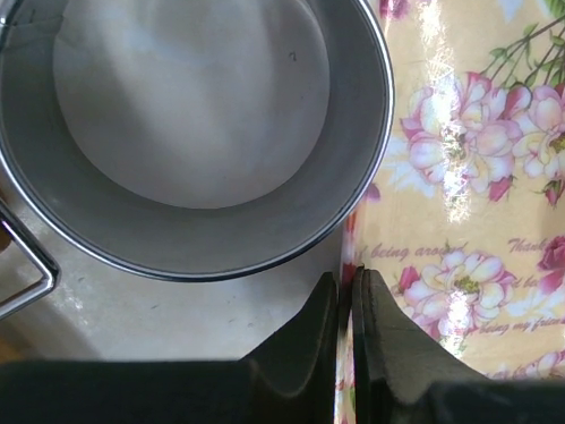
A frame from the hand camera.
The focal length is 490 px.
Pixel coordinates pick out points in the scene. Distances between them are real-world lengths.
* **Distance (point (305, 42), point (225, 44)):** 1.9 centimetres.
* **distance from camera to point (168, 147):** 12.8 centimetres.
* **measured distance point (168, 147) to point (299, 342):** 6.3 centimetres.
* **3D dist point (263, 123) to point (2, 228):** 6.2 centimetres.
